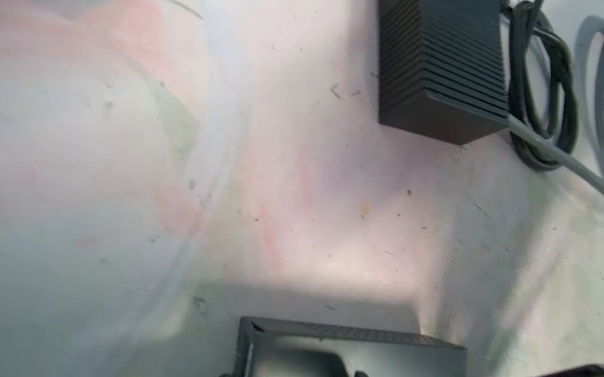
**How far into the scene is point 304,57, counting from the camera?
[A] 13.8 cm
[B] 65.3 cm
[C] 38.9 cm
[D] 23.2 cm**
[A] 13.8 cm

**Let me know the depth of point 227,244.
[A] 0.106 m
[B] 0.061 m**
[A] 0.106 m

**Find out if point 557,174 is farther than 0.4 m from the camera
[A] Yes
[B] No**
[B] No

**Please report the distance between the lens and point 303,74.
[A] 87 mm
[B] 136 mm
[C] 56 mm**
[B] 136 mm

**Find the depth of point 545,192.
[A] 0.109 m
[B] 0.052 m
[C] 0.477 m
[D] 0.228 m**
[D] 0.228 m

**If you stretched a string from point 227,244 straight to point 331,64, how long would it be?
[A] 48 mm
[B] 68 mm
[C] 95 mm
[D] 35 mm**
[C] 95 mm

